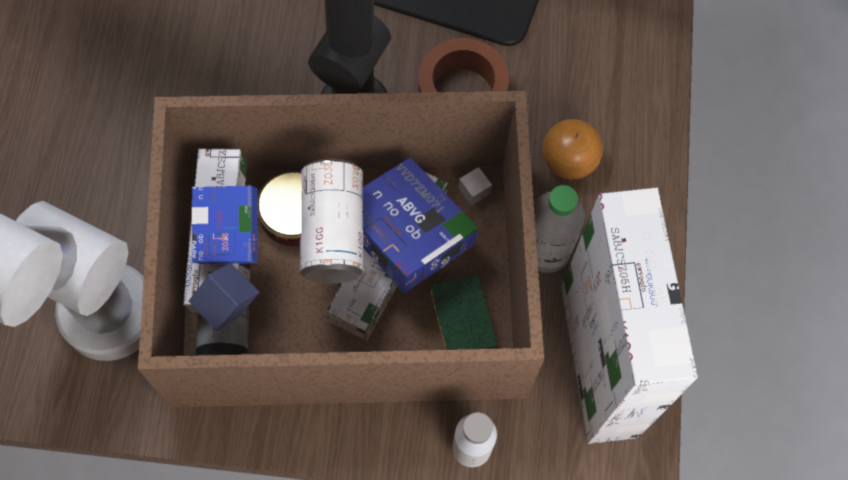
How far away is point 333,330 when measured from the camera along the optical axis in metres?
1.313

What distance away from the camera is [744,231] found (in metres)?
2.193

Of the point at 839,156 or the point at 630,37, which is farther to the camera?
the point at 839,156

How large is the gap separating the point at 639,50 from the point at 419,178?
1.199 ft

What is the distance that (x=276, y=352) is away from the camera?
130.3 cm

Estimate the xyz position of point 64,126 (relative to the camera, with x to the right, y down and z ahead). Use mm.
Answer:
(-441, -139, 1403)

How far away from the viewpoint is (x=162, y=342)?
3.884ft

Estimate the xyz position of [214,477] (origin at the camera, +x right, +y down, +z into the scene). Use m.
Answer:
(-0.368, 0.417, 2.008)

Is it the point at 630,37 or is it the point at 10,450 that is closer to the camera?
the point at 630,37

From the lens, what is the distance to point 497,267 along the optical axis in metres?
1.344

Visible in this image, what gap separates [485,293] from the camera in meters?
1.333

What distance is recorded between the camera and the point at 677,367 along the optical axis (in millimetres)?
1022

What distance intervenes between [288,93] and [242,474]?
0.849 meters

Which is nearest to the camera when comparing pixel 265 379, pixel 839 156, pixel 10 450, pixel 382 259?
pixel 265 379

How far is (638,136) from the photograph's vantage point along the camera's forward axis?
1.412 meters

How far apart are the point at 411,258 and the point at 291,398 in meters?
0.204

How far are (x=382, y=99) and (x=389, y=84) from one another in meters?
0.203
